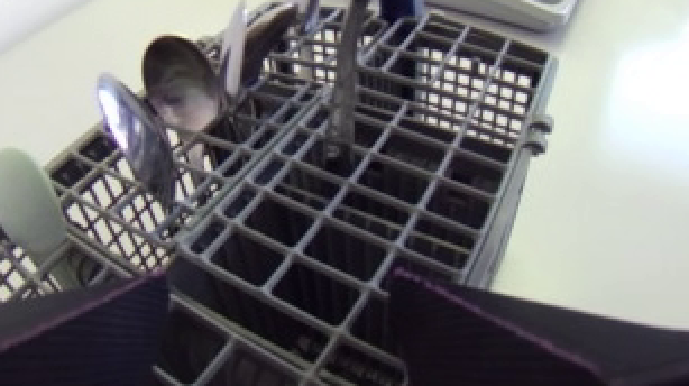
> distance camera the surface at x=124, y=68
About 45.0cm
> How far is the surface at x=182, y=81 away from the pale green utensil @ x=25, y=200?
About 7.0cm
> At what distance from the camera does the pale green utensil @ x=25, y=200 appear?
About 12.2cm
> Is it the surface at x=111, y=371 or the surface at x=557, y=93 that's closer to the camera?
The surface at x=111, y=371
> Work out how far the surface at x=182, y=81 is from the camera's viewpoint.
About 16.8cm
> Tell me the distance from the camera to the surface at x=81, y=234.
About 13.8cm
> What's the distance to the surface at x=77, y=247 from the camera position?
About 13.6cm
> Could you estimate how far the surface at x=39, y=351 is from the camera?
About 5.1cm
